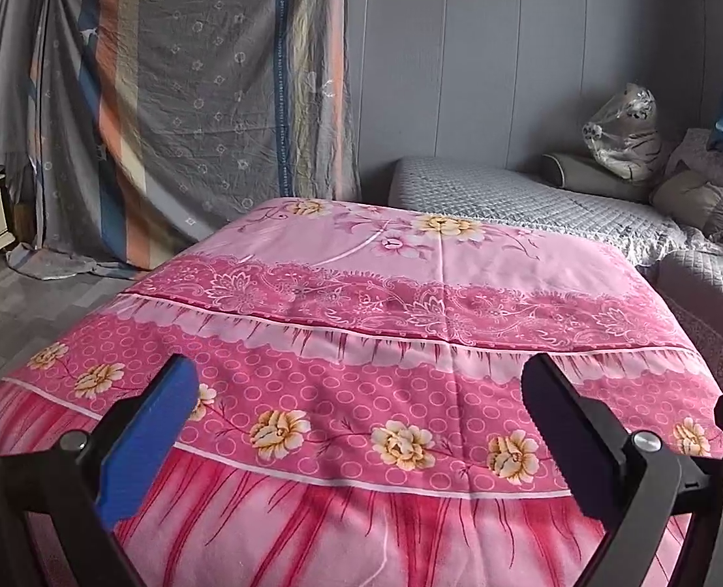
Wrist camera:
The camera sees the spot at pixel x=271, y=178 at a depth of 153.0 cm.
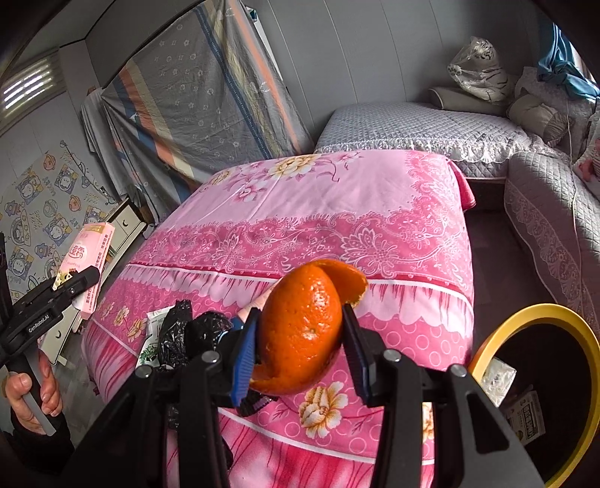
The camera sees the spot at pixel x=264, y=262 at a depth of 34.3 cm.
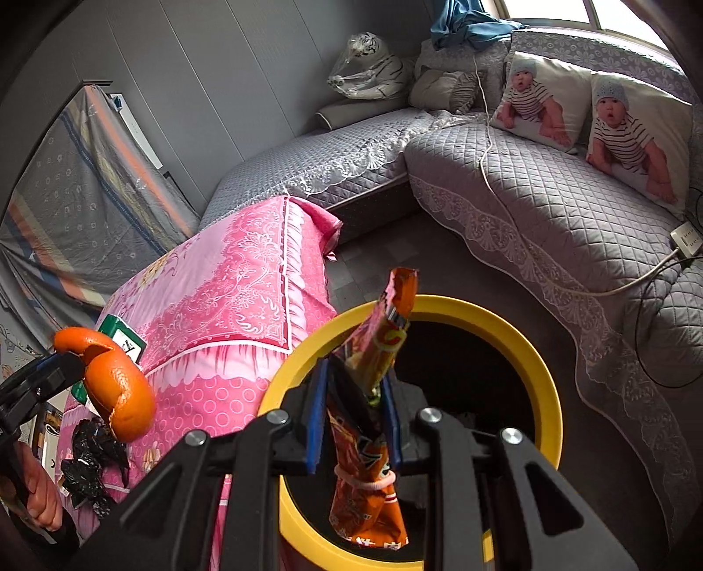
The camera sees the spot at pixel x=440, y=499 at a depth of 4.6 cm.
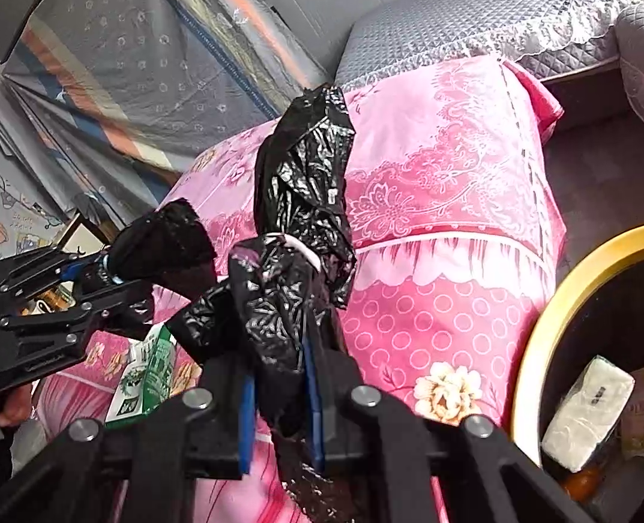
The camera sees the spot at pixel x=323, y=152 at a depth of 14.2 cm.
